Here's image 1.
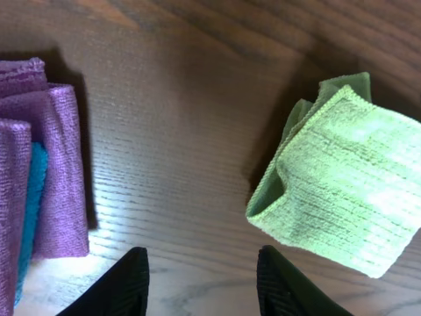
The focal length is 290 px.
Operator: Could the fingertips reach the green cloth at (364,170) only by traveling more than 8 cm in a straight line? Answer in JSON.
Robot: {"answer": true}
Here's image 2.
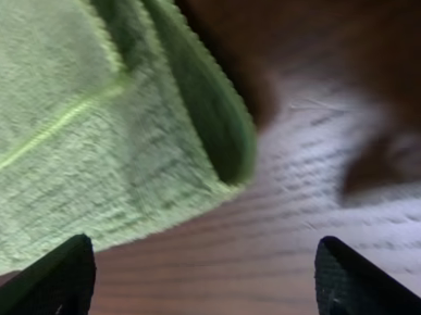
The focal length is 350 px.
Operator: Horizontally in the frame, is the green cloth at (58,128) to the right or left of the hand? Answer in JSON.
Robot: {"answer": "left"}
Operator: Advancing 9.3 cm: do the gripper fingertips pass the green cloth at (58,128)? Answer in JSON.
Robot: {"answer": true}
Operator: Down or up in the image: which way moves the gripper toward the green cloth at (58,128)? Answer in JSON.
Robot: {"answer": "up"}
